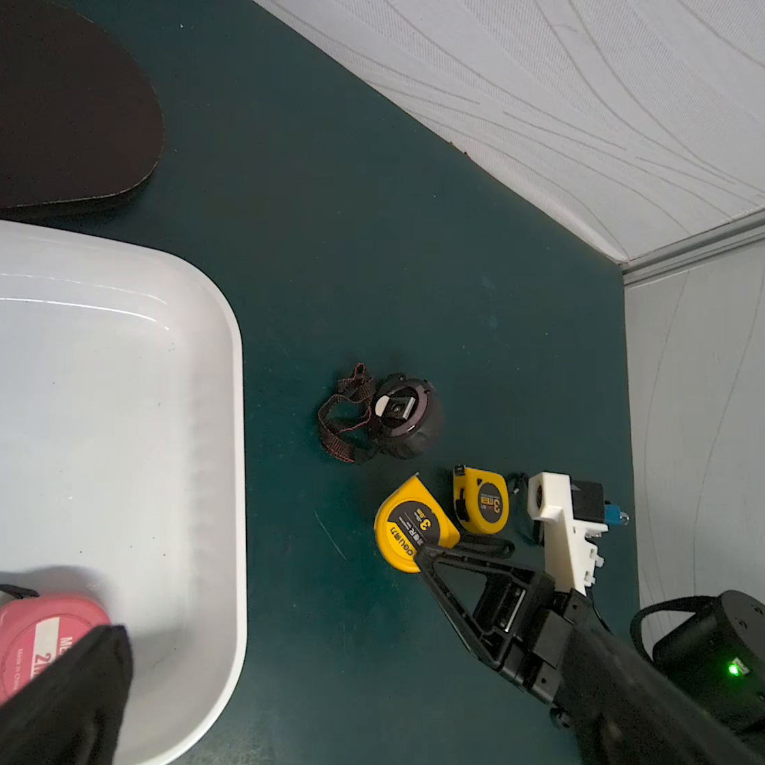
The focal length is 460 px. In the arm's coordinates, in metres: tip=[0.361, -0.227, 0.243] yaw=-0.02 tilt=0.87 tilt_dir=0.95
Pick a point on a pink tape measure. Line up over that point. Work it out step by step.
Pink tape measure: at (20, 646)
Spot straight below the gripper: (143, 556)
Offset right in the image ≈ -0.057 m
Offset up in the image ≈ -0.036 m
Image right, in the arm's axes = (cos(yaw), sin(yaw)) = (cos(-0.02), sin(-0.02)) = (1.000, -0.020)
Image up, in the arm's axes = (-sin(yaw), cos(yaw)) = (0.020, 1.000)
Move = offset right * image right + offset up * image up = -0.057 * (1.000, -0.020) + (-0.036) * (0.020, 1.000) = (-0.058, -0.035) m
Target = tip + move = (0.361, -0.227) + (-0.058, -0.035) = (0.303, -0.262) m
Distance to move = sqrt((-0.058)^2 + (-0.035)^2) = 0.068 m
Lined up already (within 0.02 m)? 0.068 >= 0.02, so no
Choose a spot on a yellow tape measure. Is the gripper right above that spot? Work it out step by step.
Yellow tape measure: at (410, 529)
Spot straight below the gripper: (143, 556)
Offset right in the image ≈ 0.171 m
Offset up in the image ≈ 0.012 m
Image right, in the arm's axes = (cos(yaw), sin(yaw)) = (cos(-0.02), sin(-0.02)) = (1.000, -0.020)
Image up, in the arm's axes = (-sin(yaw), cos(yaw)) = (0.020, 1.000)
Move = offset right * image right + offset up * image up = 0.171 * (1.000, -0.020) + 0.012 * (0.020, 1.000) = (0.171, 0.009) m
Target = tip + move = (0.361, -0.227) + (0.171, 0.009) = (0.532, -0.218) m
Distance to move = sqrt(0.171^2 + 0.009^2) = 0.171 m
Lined up (within 0.02 m)? 0.171 >= 0.02, so no
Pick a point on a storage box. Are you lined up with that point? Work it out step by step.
Storage box: at (223, 339)
Spot straight below the gripper: (143, 556)
Offset right in the image ≈ 0.027 m
Offset up in the image ≈ 0.122 m
Image right, in the arm's axes = (cos(yaw), sin(yaw)) = (cos(-0.02), sin(-0.02)) = (1.000, -0.020)
Image up, in the arm's axes = (-sin(yaw), cos(yaw)) = (0.020, 1.000)
Move = offset right * image right + offset up * image up = 0.027 * (1.000, -0.020) + 0.122 * (0.020, 1.000) = (0.029, 0.121) m
Target = tip + move = (0.361, -0.227) + (0.029, 0.121) = (0.390, -0.106) m
Distance to move = sqrt(0.029^2 + 0.121^2) = 0.124 m
Lined up (within 0.02 m)? 0.124 >= 0.02, so no
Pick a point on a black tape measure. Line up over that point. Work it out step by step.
Black tape measure: at (404, 418)
Spot straight below the gripper: (143, 556)
Offset right in the image ≈ 0.171 m
Offset up in the image ≈ 0.089 m
Image right, in the arm's axes = (cos(yaw), sin(yaw)) = (cos(-0.02), sin(-0.02)) = (1.000, -0.020)
Image up, in the arm's axes = (-sin(yaw), cos(yaw)) = (0.020, 1.000)
Move = offset right * image right + offset up * image up = 0.171 * (1.000, -0.020) + 0.089 * (0.020, 1.000) = (0.173, 0.086) m
Target = tip + move = (0.361, -0.227) + (0.173, 0.086) = (0.534, -0.141) m
Distance to move = sqrt(0.173^2 + 0.086^2) = 0.193 m
Lined up already (within 0.02 m)? 0.193 >= 0.02, so no
